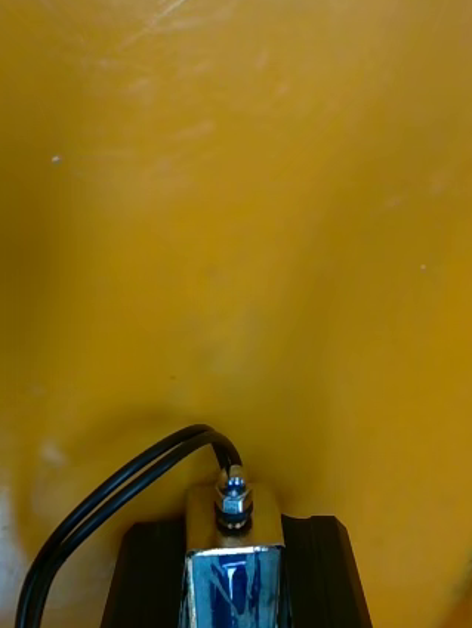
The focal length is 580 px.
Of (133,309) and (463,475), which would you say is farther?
(463,475)

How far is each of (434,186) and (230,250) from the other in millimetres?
32

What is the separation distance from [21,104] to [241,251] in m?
0.033

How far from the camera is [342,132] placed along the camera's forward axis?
0.248 ft

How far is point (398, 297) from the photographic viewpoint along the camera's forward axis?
0.305 feet

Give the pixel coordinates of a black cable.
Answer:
(120, 479)

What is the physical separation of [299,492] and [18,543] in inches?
1.87

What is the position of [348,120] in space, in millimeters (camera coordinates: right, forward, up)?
(15, 75, 26)

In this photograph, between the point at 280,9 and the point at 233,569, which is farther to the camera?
the point at 233,569

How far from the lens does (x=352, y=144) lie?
0.077m

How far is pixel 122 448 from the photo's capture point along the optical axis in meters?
0.089

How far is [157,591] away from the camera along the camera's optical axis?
8.6 cm

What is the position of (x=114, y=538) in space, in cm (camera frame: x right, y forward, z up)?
(-2.0, 10.0, -3.7)

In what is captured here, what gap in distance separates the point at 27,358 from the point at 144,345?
15 millimetres

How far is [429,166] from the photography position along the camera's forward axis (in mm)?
83

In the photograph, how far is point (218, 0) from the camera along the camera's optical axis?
2.47 inches

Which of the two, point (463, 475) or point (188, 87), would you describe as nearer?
point (188, 87)

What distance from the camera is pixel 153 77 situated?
0.065 metres
